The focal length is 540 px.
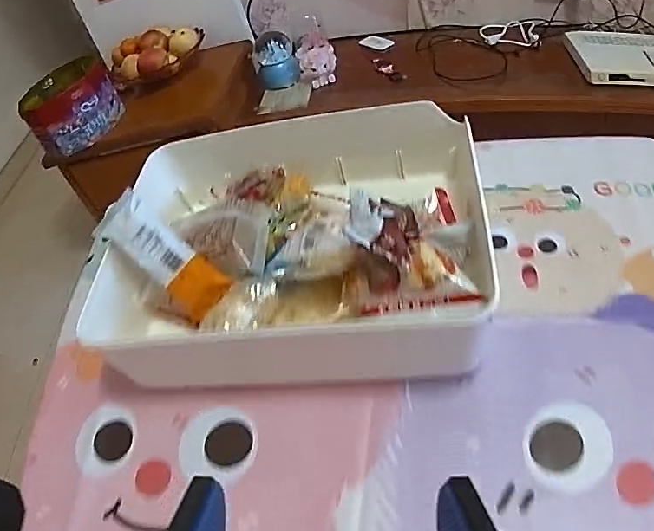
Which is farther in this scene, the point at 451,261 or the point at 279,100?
the point at 279,100

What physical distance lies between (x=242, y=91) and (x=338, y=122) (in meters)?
0.867

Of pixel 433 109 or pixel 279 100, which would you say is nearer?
pixel 433 109

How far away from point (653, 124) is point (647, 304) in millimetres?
942

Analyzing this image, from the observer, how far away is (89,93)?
109.6 centimetres

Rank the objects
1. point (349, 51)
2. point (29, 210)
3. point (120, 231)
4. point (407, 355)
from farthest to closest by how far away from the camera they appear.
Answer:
1. point (29, 210)
2. point (349, 51)
3. point (120, 231)
4. point (407, 355)

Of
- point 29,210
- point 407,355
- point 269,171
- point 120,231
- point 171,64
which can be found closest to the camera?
point 407,355

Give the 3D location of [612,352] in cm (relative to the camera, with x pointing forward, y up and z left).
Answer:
(35.8, -6.0, -21.8)

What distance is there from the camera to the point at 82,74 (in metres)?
1.225

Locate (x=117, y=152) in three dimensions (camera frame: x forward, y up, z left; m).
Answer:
(1.175, 0.283, 0.492)

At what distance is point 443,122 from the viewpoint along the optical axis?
18.67 inches

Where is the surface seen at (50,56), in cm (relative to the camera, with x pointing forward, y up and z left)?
(246.9, 120.2, 148.5)

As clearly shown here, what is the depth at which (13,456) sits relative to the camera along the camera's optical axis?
3.966 feet

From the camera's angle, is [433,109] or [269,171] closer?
[433,109]

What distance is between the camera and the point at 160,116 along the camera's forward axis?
1.152 m

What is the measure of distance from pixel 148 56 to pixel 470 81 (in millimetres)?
770

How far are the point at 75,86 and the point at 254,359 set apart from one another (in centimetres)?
98.7

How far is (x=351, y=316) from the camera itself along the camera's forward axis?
0.385 m

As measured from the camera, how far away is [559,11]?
1.269m

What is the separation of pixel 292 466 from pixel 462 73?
110.9 centimetres

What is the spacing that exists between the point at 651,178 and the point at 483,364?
0.287m

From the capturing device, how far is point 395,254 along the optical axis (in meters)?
0.362

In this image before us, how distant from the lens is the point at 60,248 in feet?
5.779
